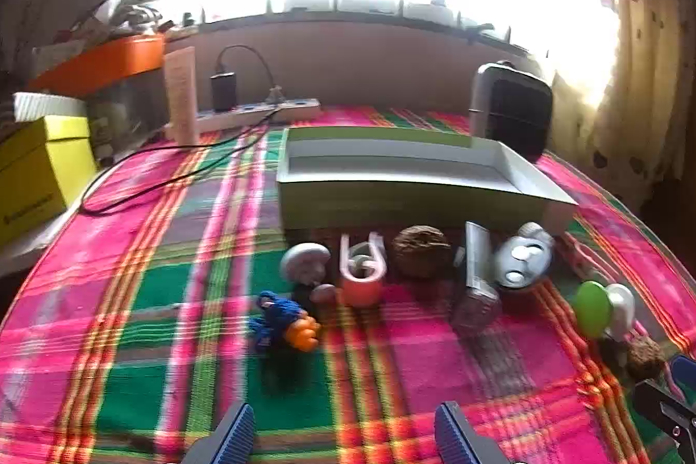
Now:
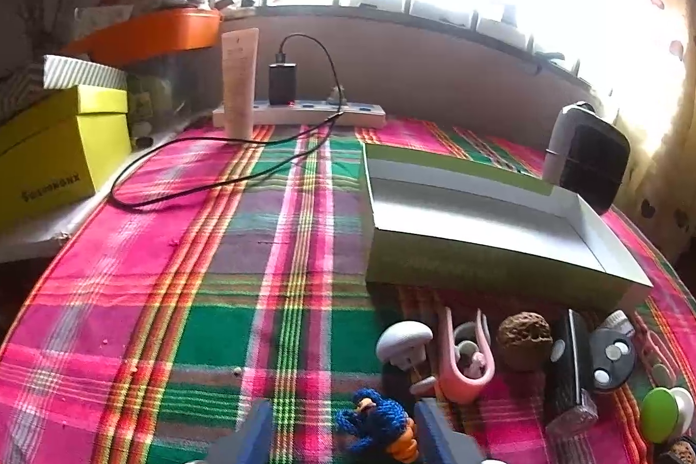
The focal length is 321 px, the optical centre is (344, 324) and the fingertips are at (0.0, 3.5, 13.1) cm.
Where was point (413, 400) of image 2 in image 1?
[315, 306]
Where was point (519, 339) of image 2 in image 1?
[410, 247]
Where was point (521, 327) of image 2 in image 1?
[411, 237]
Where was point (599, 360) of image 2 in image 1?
[508, 263]
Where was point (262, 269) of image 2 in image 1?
[201, 236]
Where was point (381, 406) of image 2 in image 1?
[276, 300]
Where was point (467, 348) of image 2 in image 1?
[362, 260]
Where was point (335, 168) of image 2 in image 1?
[269, 155]
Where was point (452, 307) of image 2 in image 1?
[353, 234]
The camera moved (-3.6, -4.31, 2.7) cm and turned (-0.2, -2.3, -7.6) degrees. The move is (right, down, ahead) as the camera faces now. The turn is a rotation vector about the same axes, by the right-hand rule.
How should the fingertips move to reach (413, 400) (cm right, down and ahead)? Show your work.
Match in image 1: (315, 306)
Lens distortion: small
Corrected for the turn = (315, 306) rotated by (0.2, 2.3, 7.6) degrees = (331, 302)
Shift in y = 302 − 400 = -98 px
Pixels from centre = 302 − 324 = -22 px
Depth = (focal length × move down − pixels from centre × move ahead) ÷ shift = (321 × (-4.31) − (-22) × 2.7) ÷ (-98) = (-1383.51 − (-59.4)) ÷ (-98) = -1324.11 ÷ (-98) = 13.5 cm
Right of the camera = (x − centre x) × depth ÷ focal length = (413 − 344) × 13.5 ÷ 321 = 2.9 cm
Down from the camera = (y − centre y) × depth ÷ focal length = (400 − 324) × 13.5 ÷ 321 = 3.2 cm
Offset = (right, down, depth) − fingertips = (2.9, 3.2, 13.5) − (0.0, 3.5, 13.1) = (2.9, -0.3, 0.4) cm
Between the fingers? maybe
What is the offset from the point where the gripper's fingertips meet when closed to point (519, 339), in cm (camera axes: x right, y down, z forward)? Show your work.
Match in image 1: (410, 247)
Lens distortion: too large to triangulate
Depth by eye ≈ 13.6 cm
Right of the camera ≈ 8.3 cm
Down from the camera ≈ 0.7 cm
Offset = (right, down, depth) − fingertips = (8.3, 0.7, 13.6) − (0.0, 3.5, 13.1) = (8.3, -2.8, 0.5) cm
Between the fingers? no
